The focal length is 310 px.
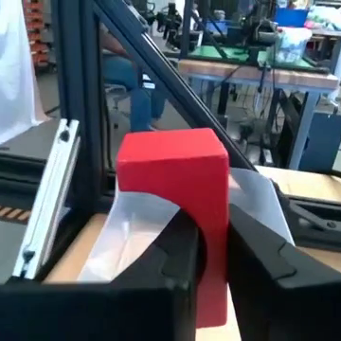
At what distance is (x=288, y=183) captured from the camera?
440mm

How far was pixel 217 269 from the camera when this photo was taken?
0.303 ft

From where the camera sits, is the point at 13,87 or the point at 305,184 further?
the point at 13,87

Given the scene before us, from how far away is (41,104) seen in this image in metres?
3.100

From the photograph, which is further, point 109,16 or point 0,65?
point 0,65

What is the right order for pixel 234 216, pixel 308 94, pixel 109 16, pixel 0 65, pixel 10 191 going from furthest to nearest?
pixel 0 65 > pixel 308 94 > pixel 10 191 > pixel 109 16 > pixel 234 216

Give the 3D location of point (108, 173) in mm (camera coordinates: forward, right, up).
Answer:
(349, -70, -4)

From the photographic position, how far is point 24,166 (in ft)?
1.321

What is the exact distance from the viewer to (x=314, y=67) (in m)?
1.537

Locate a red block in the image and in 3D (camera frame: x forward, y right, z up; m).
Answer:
(172, 174), at (0.083, 0.000, -0.001)

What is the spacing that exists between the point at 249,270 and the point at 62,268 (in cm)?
24.7

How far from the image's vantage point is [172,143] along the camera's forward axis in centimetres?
9.5

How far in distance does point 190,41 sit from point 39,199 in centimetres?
152.9

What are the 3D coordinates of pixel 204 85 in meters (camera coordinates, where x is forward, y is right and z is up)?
(1.575, 0.180, 0.436)

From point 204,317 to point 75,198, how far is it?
0.275 metres

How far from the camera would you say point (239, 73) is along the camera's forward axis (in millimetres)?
1461

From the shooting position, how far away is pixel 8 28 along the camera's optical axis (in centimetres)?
244.8

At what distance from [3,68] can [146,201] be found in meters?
2.795
